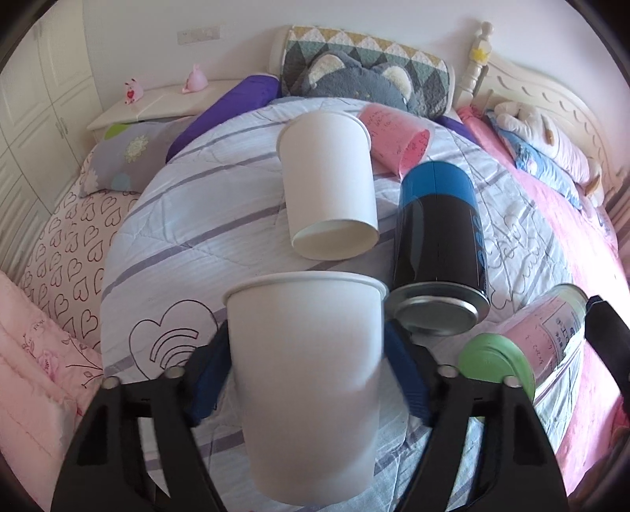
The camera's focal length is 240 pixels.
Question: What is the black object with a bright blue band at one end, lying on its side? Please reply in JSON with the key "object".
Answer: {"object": "can"}

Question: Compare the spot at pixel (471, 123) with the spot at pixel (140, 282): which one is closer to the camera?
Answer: The spot at pixel (140, 282) is closer.

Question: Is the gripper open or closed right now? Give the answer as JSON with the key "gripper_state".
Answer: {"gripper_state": "open"}

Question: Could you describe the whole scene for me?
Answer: A gripper is in a bedroom, above a surface covered with a pale striped quilted cloth, with cups, a can and a green-lidded container on or around it. Behind it are a bed with a cream headboard, pillows, a grey plush and pink bedding. White cabinets stand at the left side of the room.

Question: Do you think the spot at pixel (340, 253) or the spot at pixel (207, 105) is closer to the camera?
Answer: The spot at pixel (340, 253) is closest.

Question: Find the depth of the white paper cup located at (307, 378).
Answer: The camera is 73 mm from the white paper cup located at (307, 378).

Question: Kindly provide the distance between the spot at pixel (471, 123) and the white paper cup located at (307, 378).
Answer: Around 1143 mm, point to point.

